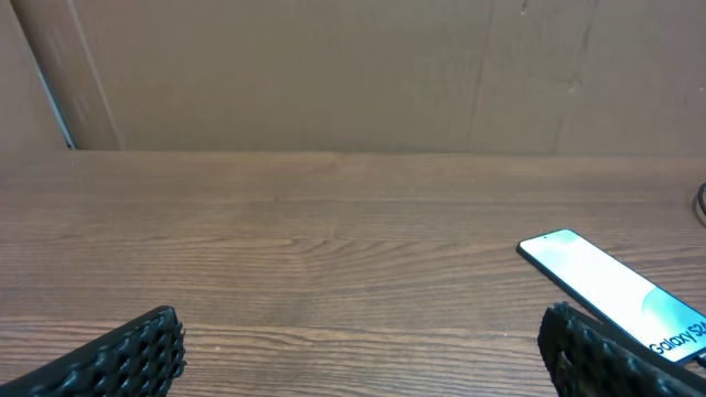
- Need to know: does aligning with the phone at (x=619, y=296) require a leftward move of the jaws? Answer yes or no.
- No.
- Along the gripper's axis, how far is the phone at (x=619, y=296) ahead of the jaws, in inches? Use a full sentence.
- Moving straight along its axis, the tool tip reaches the level of the phone at (x=619, y=296) after 6.9 inches.
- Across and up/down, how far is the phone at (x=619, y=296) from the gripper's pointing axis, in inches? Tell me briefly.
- The gripper should go 9.3 inches right and 5.6 inches down.
